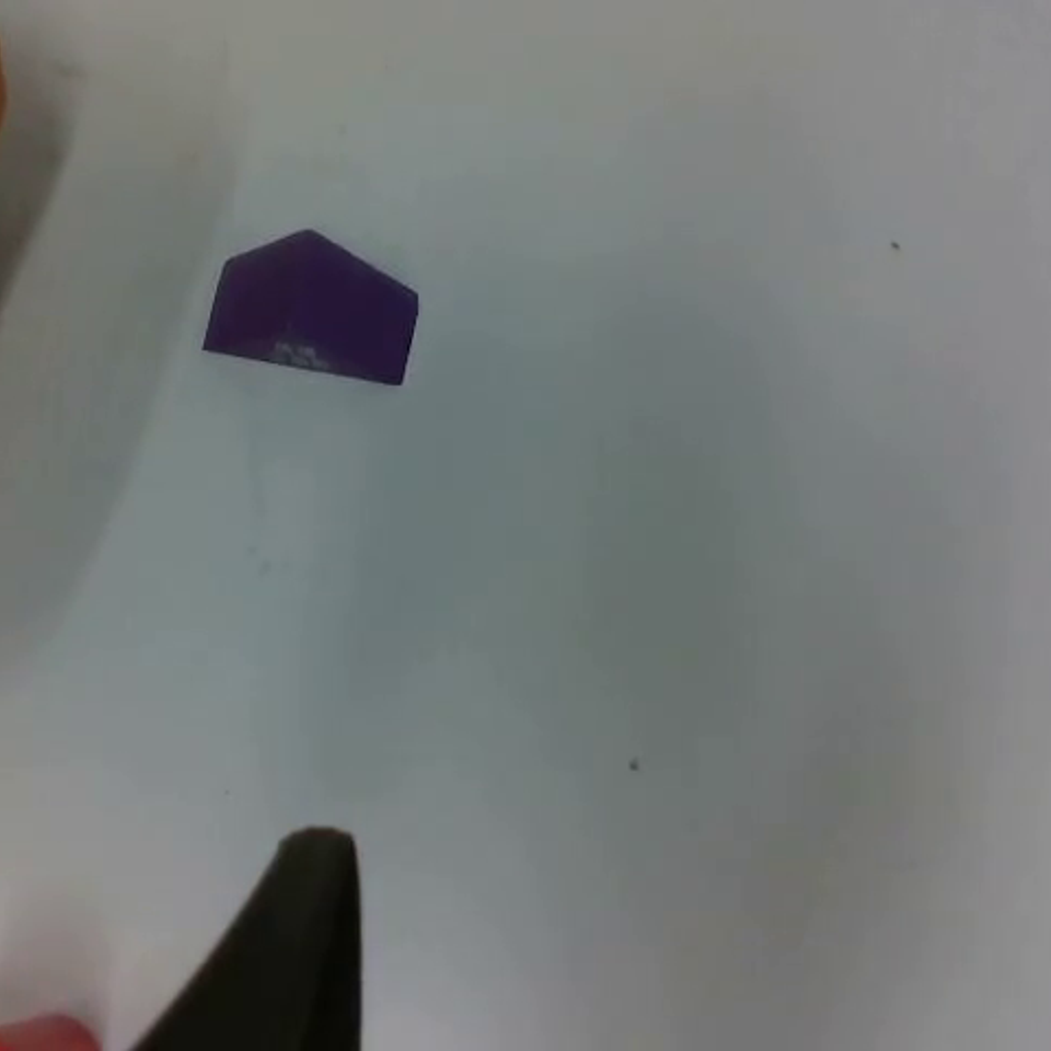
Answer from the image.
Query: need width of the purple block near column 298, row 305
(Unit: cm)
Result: 3.5 cm
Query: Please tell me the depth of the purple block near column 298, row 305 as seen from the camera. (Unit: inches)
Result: 14.1 in
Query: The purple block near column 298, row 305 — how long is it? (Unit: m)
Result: 0.057 m
